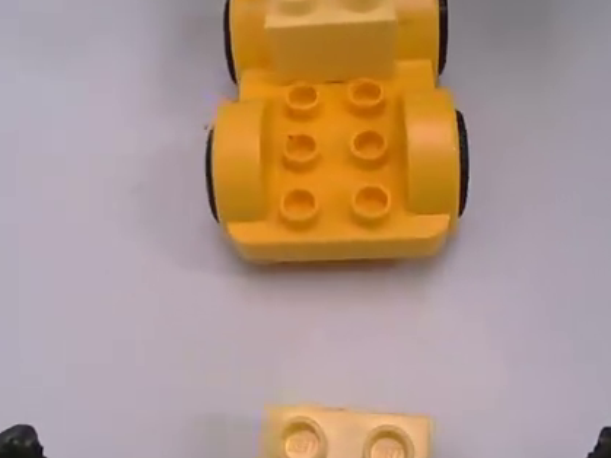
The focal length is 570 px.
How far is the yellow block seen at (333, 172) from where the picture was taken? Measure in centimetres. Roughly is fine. approx. 14 cm
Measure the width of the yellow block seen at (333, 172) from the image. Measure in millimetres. approx. 54 mm
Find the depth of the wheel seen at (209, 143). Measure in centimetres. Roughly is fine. approx. 14 cm
